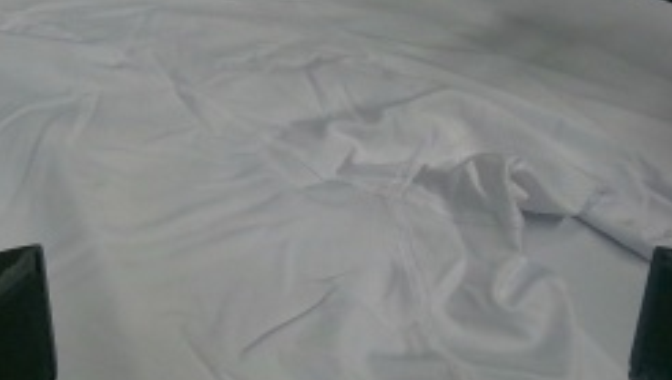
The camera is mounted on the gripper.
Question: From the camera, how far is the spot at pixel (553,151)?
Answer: 31.0 cm or so.

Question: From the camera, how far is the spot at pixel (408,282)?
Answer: 21.2 cm or so.

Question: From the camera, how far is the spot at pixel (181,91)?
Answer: 26.7 cm or so.

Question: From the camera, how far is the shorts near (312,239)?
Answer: 21.9 cm or so.

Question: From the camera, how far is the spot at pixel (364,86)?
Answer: 31.3 cm or so.

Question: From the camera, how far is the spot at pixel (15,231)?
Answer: 18.4 cm or so.

